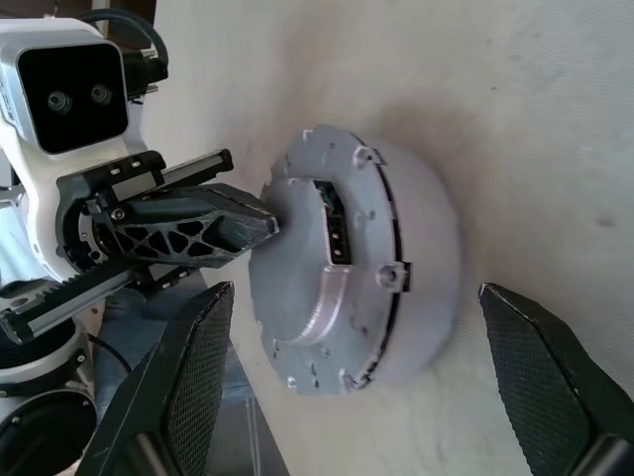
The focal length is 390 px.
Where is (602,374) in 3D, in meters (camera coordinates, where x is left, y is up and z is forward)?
(-0.051, -0.024, 0.068)

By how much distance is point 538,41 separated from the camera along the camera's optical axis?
10.1 centimetres

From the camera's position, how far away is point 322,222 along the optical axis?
0.356 ft

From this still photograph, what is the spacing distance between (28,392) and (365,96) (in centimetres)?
27.5

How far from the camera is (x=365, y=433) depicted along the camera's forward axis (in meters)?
0.152

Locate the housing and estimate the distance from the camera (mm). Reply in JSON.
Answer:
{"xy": [396, 269], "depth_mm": 95}

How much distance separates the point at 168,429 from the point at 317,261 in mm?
60

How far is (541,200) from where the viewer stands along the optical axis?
0.320 ft

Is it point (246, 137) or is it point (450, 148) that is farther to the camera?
point (246, 137)

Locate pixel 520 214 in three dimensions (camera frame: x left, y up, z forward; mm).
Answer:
(-55, 6, 101)

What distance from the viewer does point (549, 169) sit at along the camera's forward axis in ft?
0.316

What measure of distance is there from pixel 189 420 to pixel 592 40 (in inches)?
4.69

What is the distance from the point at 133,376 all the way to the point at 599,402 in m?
0.078

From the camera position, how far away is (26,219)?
163 mm

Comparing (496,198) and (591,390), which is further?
(496,198)

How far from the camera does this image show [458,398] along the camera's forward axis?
0.116 meters

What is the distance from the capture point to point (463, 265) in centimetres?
11.4

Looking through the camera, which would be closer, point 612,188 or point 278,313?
point 612,188
